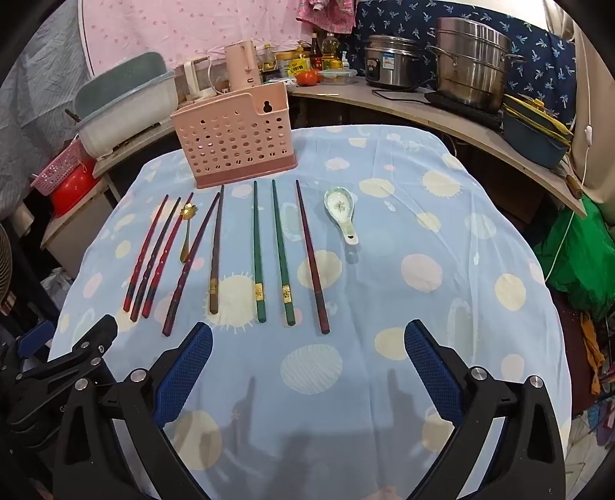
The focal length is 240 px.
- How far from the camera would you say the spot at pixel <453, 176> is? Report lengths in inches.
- roughly 12.7 in
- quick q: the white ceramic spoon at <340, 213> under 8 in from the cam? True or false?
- false
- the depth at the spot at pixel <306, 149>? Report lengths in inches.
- roughly 16.4 in
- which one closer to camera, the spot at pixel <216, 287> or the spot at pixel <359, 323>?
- the spot at pixel <359, 323>
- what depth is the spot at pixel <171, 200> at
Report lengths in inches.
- roughly 14.4 in
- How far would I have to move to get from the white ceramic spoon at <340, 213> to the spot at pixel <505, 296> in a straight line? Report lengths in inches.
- roughly 8.8 in
